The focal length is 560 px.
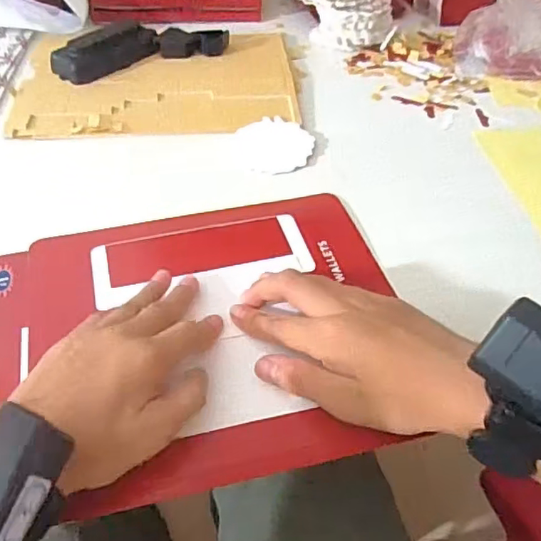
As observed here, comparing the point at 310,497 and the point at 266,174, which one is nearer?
the point at 310,497

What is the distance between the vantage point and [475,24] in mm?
598

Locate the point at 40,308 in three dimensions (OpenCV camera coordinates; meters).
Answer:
(-0.146, 0.024, 0.343)

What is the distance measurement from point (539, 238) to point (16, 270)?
36.3 centimetres

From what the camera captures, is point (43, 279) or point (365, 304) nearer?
point (365, 304)

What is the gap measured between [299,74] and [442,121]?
0.485 feet

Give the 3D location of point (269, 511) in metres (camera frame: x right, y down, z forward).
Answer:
(-0.001, 0.153, 0.355)

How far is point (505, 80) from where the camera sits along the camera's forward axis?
563mm

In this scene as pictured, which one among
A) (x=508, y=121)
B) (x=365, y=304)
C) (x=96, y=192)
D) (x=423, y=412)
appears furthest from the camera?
(x=508, y=121)

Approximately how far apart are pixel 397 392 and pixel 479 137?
0.307 metres

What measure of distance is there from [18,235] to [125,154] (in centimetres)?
11.6

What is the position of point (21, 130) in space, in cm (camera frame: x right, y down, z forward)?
(-21.7, -12.2, 47.3)

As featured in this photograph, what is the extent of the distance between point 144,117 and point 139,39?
109 mm

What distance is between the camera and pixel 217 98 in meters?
0.516

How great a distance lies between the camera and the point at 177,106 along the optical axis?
50.4 cm

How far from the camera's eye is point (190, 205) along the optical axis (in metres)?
0.424

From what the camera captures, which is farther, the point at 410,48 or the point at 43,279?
the point at 410,48

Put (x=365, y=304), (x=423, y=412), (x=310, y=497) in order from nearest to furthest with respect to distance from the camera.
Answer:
(x=423, y=412), (x=365, y=304), (x=310, y=497)

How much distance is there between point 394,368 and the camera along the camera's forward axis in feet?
0.904

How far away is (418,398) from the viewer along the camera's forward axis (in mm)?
272

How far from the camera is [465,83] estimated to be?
1.840ft

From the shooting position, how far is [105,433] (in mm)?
248

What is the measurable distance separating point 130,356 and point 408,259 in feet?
0.675
